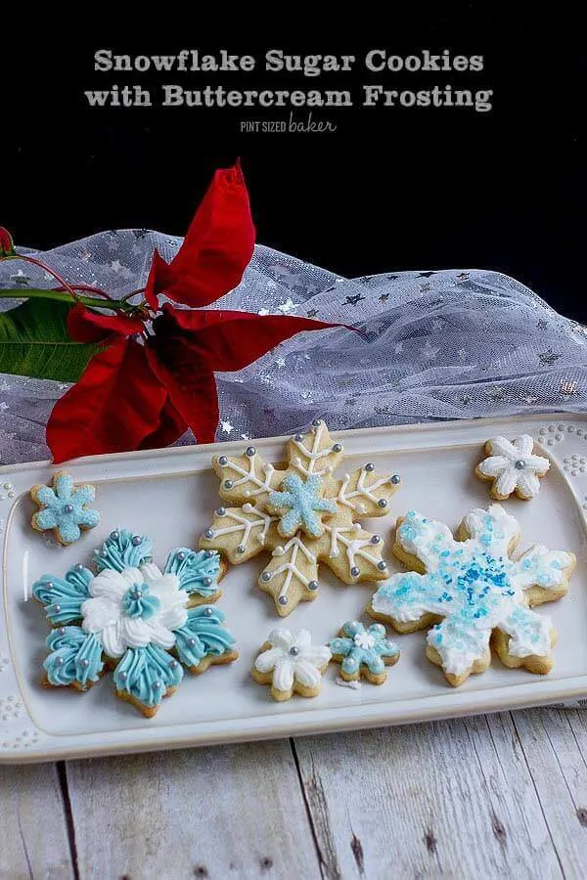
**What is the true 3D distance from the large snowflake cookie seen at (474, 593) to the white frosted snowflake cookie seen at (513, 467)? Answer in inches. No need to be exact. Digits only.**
4

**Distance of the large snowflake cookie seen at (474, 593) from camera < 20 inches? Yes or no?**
no

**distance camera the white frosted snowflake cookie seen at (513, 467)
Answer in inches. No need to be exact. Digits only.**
37

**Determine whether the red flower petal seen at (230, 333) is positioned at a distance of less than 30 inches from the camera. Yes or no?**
no

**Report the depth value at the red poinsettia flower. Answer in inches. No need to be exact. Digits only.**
36

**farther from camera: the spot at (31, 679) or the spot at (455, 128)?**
spot at (455, 128)

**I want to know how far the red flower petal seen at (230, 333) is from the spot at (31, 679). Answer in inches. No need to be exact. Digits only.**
8

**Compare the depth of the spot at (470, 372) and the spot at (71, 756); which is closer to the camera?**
spot at (71, 756)

